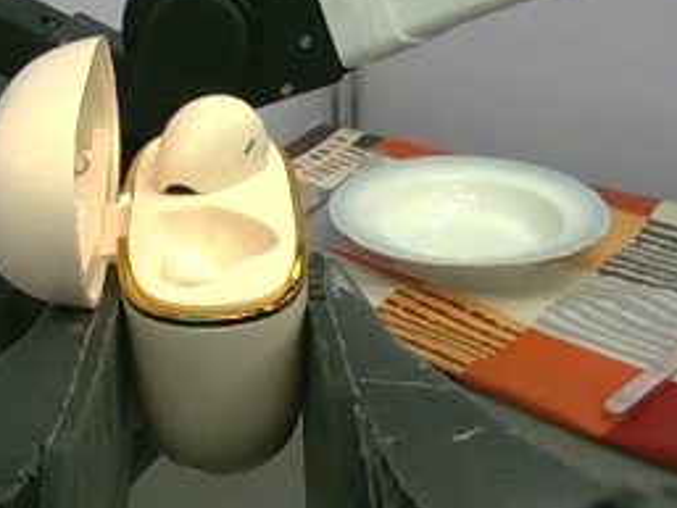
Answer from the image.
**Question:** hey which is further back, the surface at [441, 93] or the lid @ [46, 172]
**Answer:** surface at [441, 93]

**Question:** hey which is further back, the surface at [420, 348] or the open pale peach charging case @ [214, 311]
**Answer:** surface at [420, 348]

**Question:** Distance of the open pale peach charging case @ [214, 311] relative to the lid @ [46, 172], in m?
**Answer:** 0.024

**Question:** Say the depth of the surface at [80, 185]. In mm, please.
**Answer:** 114

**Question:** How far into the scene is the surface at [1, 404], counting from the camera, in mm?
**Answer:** 91

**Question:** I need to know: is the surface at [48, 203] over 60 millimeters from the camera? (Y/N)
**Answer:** Y.

